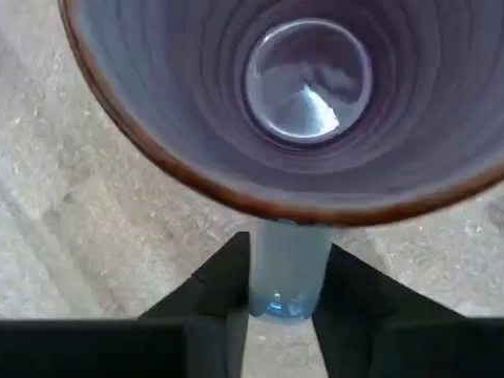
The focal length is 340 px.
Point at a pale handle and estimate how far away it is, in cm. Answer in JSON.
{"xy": [288, 271], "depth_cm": 7.9}
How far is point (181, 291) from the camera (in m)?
0.066
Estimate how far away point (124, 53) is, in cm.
6.6
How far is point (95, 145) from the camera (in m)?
0.162
